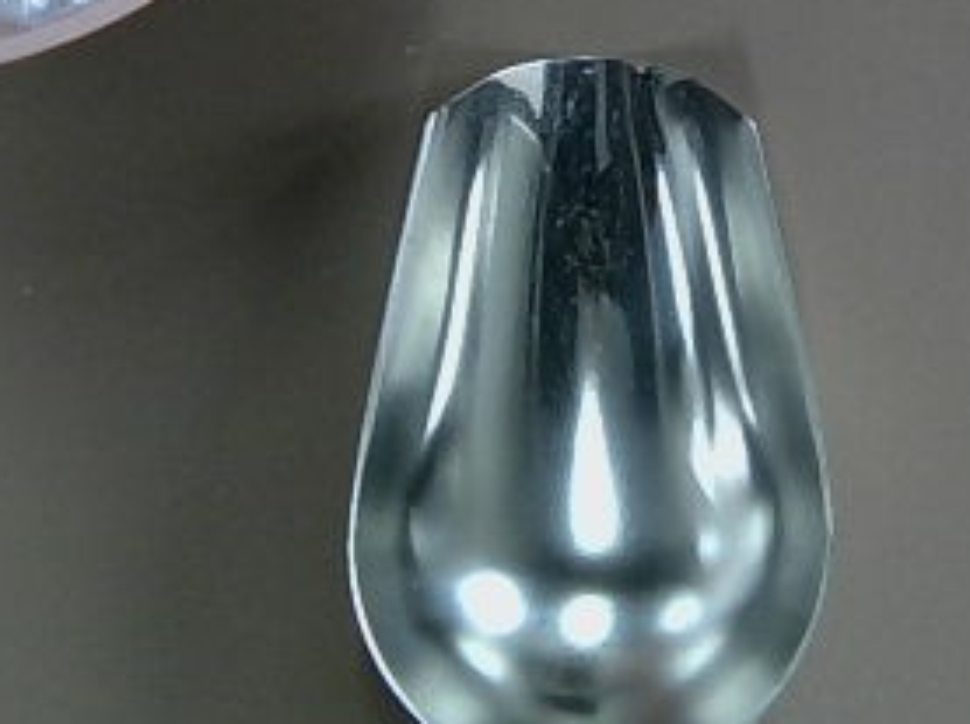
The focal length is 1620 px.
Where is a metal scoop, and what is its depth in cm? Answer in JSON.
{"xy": [590, 424], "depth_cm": 33.5}
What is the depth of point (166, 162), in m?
0.357
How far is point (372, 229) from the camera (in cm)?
36.0
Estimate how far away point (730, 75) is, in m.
0.363
